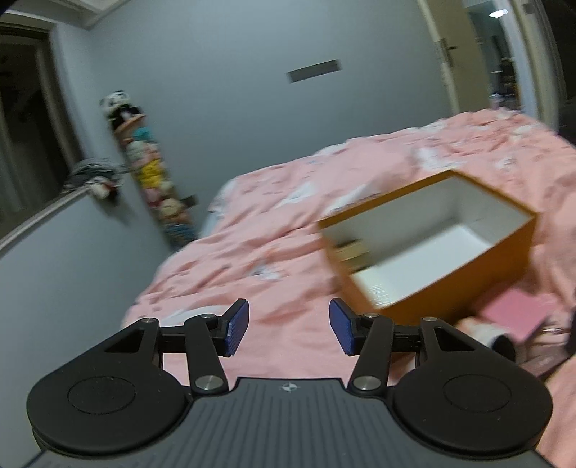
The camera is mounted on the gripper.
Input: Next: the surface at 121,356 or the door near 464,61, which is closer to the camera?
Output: The surface at 121,356.
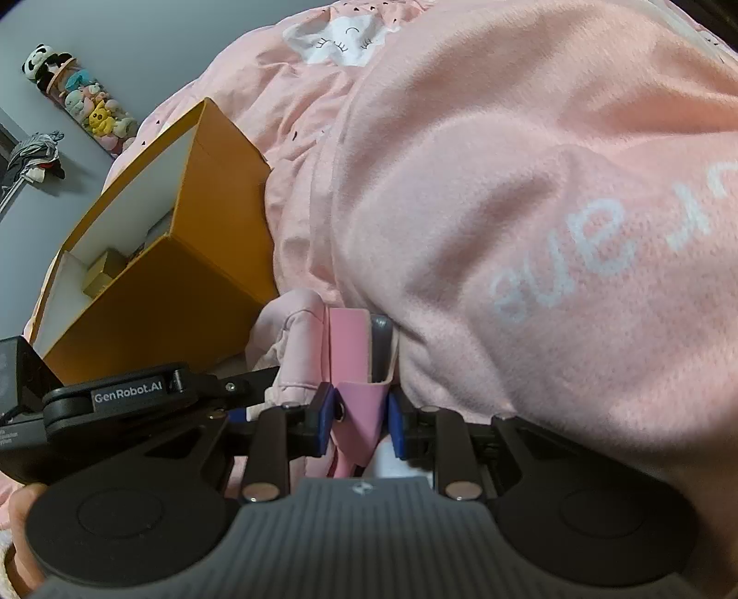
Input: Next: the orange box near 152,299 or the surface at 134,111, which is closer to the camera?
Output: The orange box near 152,299.
